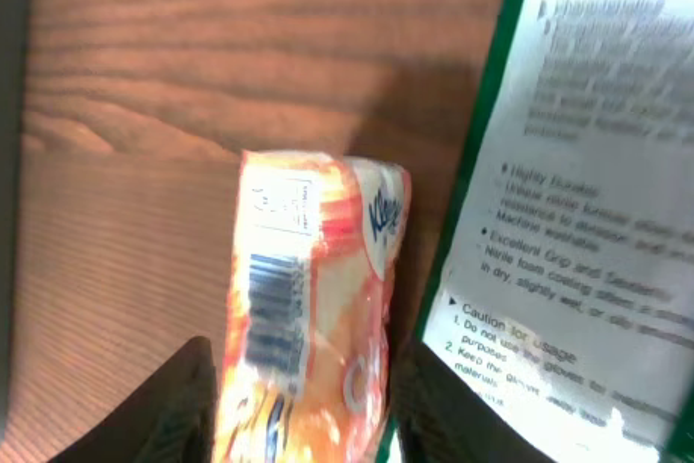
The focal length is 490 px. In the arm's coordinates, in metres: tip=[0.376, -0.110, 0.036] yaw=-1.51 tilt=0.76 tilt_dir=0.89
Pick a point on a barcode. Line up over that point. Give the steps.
Barcode: pixel (275, 271)
Where the gripper would land: (293, 365)
Gap right in the picture ≈ -0.002 m
Gap up in the picture ≈ 0.018 m
Picture right, in the arm's axes = (cos(yaw), sin(yaw)) = (cos(-1.51), sin(-1.51)) = (0.061, -0.998)
Picture up, in the arm's axes = (-sin(yaw), cos(yaw)) = (0.998, 0.061)
Move = gap right · picture right + gap up · picture up = -0.002 · (0.061, -0.998) + 0.018 · (0.998, 0.061) = (0.018, 0.003) m
Target = tip + move = (0.376, -0.110) + (0.018, 0.003) = (0.394, -0.107) m
Distance to move = √(0.018² + 0.003²) = 0.018 m
Lined up before the move (within 0.02 m)? 0.018 < 0.02, so yes
